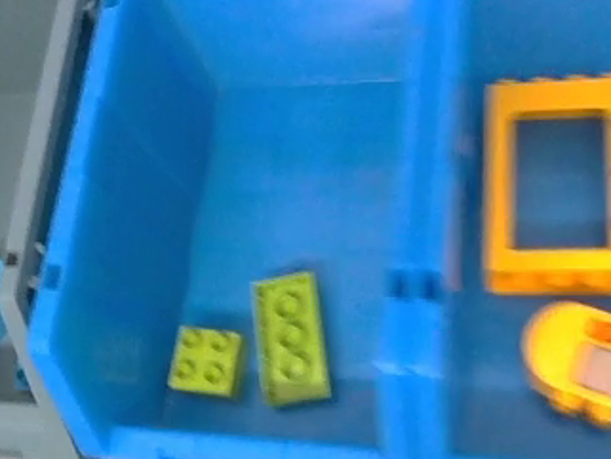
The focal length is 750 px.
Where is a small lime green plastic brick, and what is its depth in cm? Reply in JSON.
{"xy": [294, 372], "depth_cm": 36.7}
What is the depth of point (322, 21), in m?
0.367
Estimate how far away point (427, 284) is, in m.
0.257
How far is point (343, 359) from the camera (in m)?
0.372
